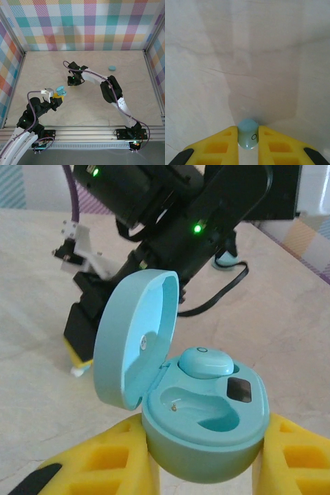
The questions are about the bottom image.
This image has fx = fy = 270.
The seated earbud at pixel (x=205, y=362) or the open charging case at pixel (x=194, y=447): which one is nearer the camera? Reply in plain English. Measured from the camera, the closer of the seated earbud at pixel (x=205, y=362) and the open charging case at pixel (x=194, y=447) is the open charging case.
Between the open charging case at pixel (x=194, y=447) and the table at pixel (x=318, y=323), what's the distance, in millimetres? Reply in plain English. The real-world distance between the open charging case at pixel (x=194, y=447) and the table at pixel (x=318, y=323) is approximately 553 millimetres.
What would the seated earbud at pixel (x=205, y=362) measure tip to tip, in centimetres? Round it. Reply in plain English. At full length, the seated earbud at pixel (x=205, y=362) measures close to 2 centimetres.
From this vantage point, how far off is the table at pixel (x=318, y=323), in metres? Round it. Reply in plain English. The table at pixel (x=318, y=323) appears at a camera distance of 0.56 metres.
